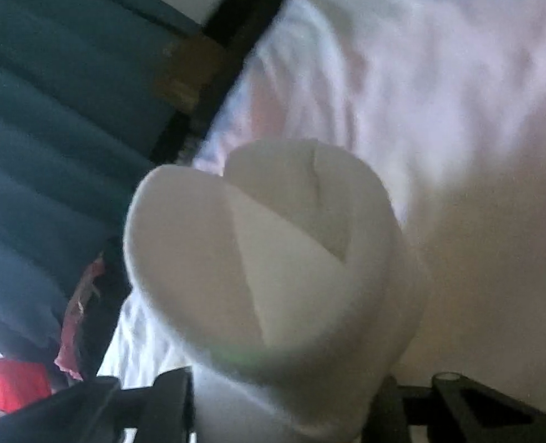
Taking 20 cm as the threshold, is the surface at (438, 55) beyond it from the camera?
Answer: yes
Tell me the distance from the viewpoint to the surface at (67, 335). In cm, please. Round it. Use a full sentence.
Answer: In this image, the depth of the surface at (67, 335) is roughly 122 cm.
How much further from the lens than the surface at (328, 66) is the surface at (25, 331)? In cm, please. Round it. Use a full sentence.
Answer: From the camera, the surface at (25, 331) is more distant than the surface at (328, 66) by 90 cm.
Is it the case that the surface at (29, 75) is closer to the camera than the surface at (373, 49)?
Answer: no
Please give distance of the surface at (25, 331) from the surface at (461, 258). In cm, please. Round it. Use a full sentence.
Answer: Taking depth into account, the surface at (25, 331) and the surface at (461, 258) are 155 cm apart.
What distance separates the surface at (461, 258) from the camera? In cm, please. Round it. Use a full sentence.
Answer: Measured from the camera, the surface at (461, 258) is 17 cm away.
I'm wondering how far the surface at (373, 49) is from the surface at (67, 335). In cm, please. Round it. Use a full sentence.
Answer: Measured point to point, the surface at (67, 335) and the surface at (373, 49) are 129 cm apart.
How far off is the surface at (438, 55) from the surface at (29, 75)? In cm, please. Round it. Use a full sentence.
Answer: The distance separating the surface at (29, 75) and the surface at (438, 55) is roughly 158 cm.
